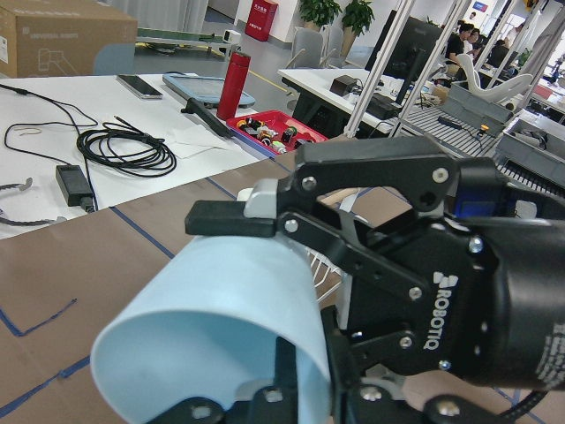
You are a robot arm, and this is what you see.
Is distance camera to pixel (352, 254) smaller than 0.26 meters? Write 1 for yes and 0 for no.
1
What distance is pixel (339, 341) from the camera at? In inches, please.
Around 6.0 inches
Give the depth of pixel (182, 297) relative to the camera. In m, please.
Around 0.136 meters
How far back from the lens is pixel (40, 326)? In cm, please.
Around 49.4 centimeters
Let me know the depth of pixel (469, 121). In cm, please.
Around 223.9 centimeters
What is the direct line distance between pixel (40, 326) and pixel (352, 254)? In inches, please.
Around 19.0 inches
